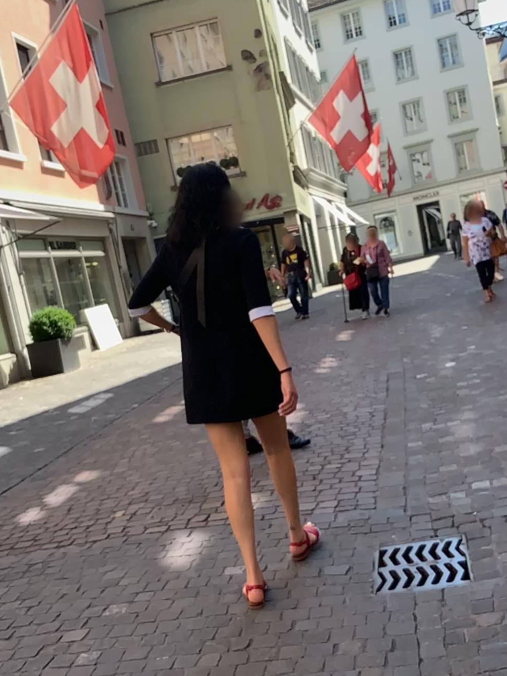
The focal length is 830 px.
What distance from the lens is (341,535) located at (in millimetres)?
3775

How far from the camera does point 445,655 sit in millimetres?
2524

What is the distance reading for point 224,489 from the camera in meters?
3.21

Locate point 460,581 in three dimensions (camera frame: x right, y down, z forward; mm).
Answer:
(779, 917, 3058)

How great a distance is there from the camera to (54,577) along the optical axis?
3.86m

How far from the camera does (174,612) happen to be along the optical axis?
3221 millimetres

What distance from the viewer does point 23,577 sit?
393 cm

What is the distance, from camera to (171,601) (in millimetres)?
3351

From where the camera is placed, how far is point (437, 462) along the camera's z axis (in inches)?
183

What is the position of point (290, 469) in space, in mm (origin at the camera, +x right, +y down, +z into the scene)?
(164, 582, 3620)

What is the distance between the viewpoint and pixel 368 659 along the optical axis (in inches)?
102
